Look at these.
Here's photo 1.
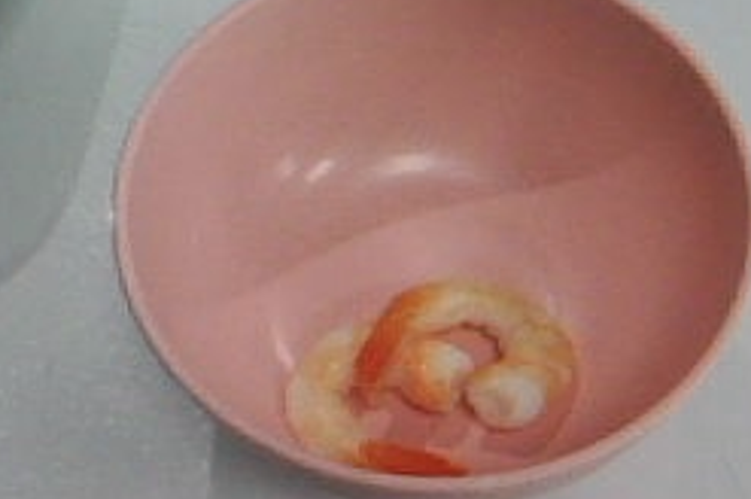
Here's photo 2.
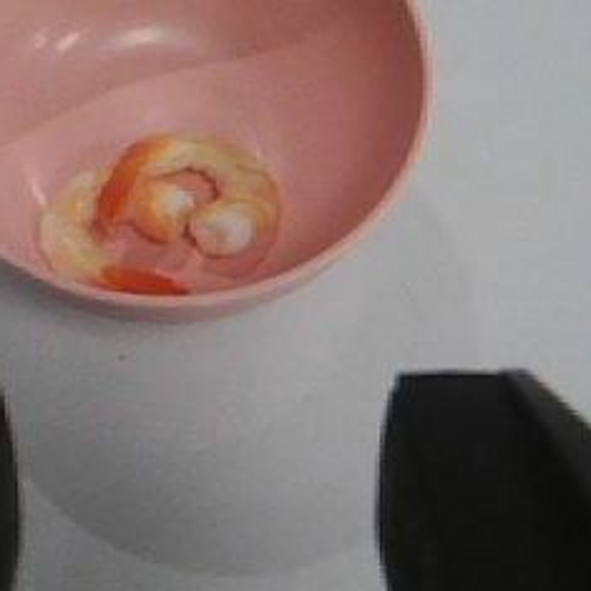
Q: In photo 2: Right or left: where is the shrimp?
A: Left
